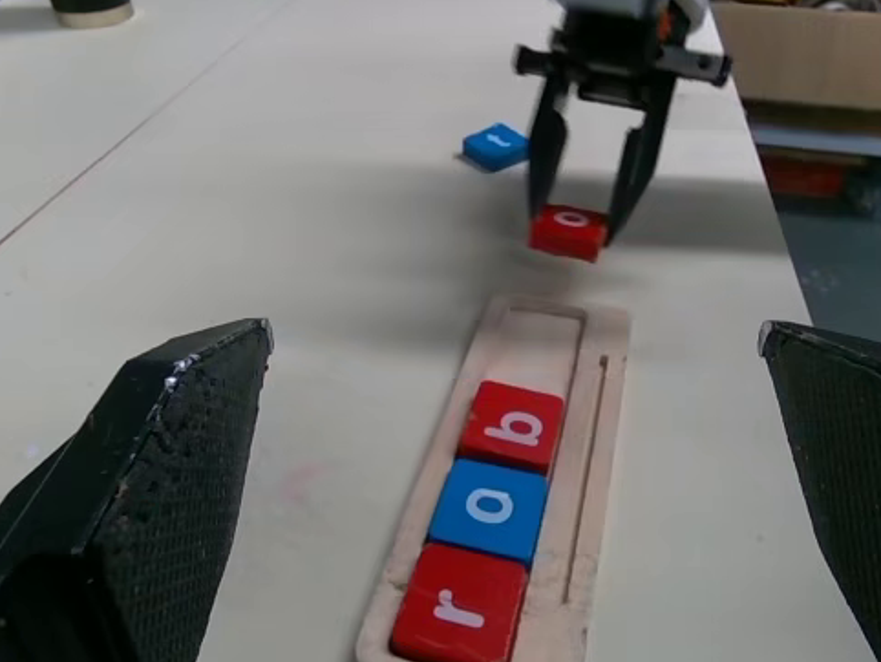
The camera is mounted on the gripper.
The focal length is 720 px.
What gripper opening do I need for the blue block at pixel 490,509? Use a full sentence.
Answer:
From the image, the width of the blue block at pixel 490,509 is estimated at 3.3 cm.
The blue block at pixel 490,509 — depth? Use a full sentence.
Answer:
The distance from the camera to the blue block at pixel 490,509 is 22.8 cm.
